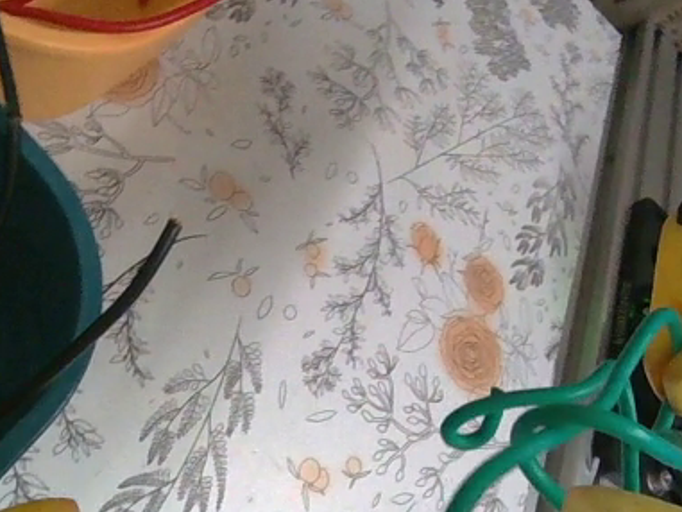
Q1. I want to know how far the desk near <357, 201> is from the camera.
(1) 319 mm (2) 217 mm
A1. 1

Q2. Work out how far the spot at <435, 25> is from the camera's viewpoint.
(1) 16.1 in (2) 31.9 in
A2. 1

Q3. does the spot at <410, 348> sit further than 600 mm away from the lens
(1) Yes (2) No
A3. 2

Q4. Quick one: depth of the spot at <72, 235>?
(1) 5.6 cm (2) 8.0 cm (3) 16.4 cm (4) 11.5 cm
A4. 3

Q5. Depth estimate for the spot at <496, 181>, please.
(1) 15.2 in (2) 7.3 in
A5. 1

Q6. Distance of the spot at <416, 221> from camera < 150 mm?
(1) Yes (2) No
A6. 2

